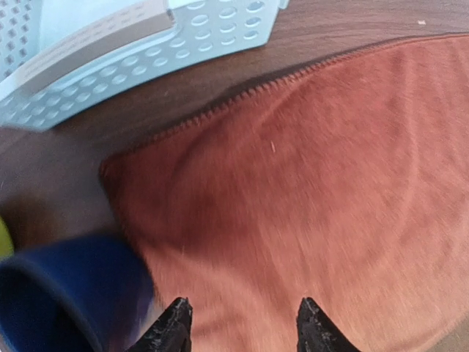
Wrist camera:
Measured from the gripper's fingertips, the farther of the dark blue cup at [77, 295] and the rust towel at [319, 187] is the rust towel.
The translation of the light blue basket at [72, 54] that puts it where the rust towel at [319, 187] is, in camera coordinates, is 12.1 cm right, 5.4 cm down and 8.5 cm forward.
